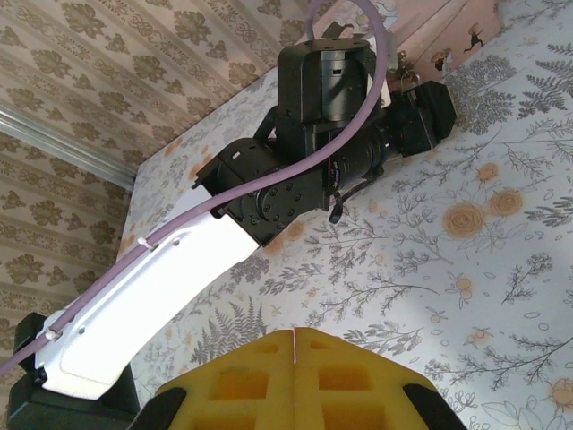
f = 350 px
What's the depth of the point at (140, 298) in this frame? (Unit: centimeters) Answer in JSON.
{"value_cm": 25.5}
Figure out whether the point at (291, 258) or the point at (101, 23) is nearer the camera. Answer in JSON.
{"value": "point at (291, 258)"}
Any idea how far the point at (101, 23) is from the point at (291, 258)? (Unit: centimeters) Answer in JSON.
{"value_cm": 56.6}
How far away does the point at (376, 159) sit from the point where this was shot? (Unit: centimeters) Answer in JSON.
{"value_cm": 32.4}
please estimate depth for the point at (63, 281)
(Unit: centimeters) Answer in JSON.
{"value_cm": 80.9}
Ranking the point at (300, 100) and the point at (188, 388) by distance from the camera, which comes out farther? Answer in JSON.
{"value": "point at (300, 100)"}
